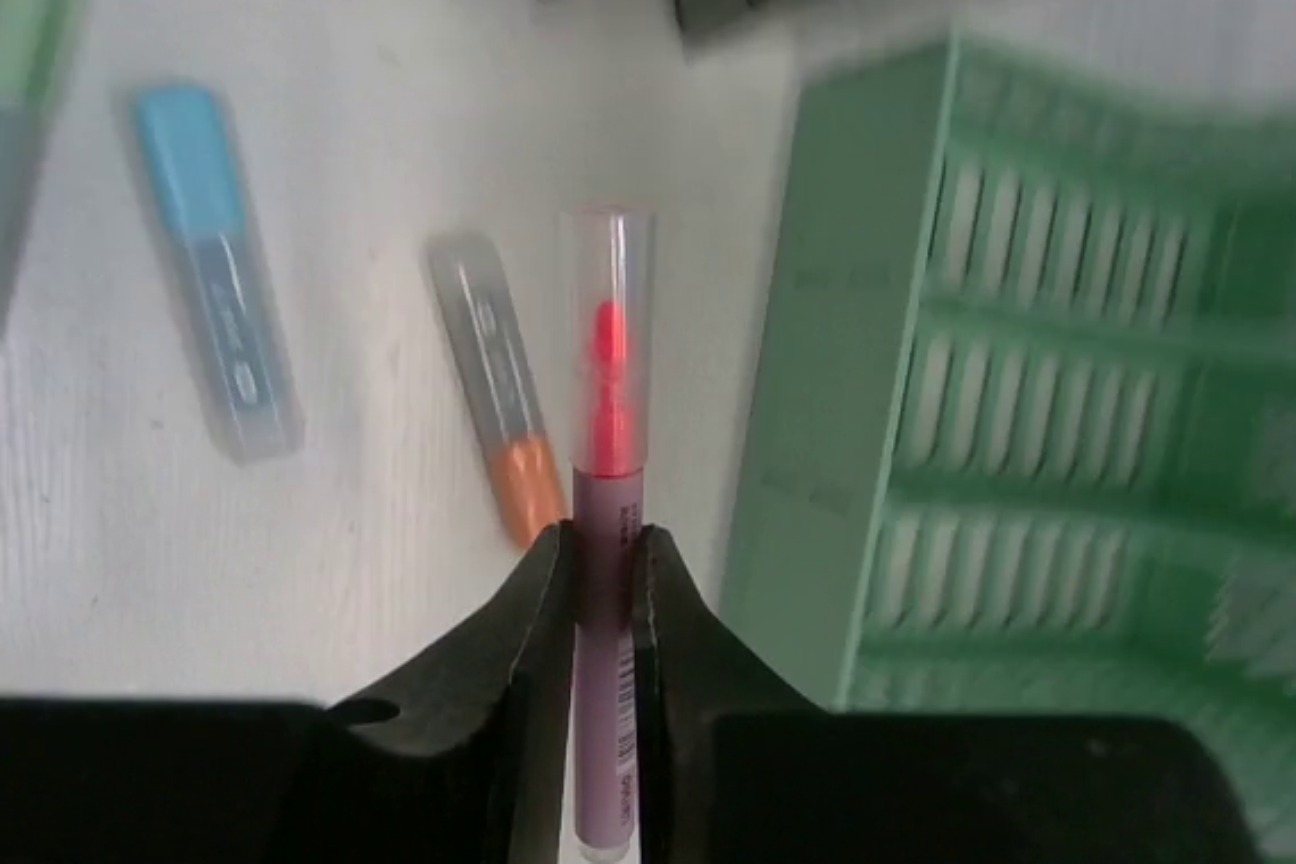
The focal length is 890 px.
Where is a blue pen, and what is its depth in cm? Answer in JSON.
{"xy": [183, 133], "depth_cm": 26.6}
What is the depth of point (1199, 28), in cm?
44.9
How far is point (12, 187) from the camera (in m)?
0.258
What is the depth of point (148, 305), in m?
0.285
